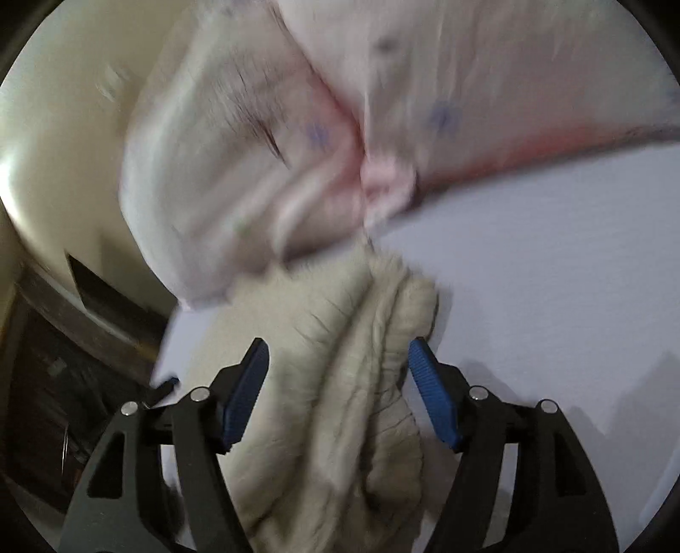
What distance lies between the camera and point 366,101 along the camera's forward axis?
174mm

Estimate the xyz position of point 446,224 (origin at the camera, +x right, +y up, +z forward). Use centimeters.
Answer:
(9.0, 4.5, 20.4)

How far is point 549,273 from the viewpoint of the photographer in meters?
0.12

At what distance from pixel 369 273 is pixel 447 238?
77 mm

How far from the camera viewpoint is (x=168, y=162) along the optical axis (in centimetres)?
25.1

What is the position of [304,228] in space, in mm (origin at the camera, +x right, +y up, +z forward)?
(-36, 52, 272)

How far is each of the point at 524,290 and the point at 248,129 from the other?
0.28 meters

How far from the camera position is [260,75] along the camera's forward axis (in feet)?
0.63

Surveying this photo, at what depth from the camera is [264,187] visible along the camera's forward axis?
261 millimetres

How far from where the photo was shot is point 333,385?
0.13 metres

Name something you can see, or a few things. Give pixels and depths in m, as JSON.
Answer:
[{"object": "sweater", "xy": [340, 383], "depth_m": 0.131}]

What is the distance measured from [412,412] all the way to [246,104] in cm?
29.0

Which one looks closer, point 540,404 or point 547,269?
point 540,404

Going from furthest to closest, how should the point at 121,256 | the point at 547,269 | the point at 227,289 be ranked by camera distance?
the point at 121,256 > the point at 227,289 > the point at 547,269

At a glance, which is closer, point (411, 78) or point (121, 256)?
point (411, 78)

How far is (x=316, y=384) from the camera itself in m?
0.13

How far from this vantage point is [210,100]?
20.1 centimetres

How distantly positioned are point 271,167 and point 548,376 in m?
0.29
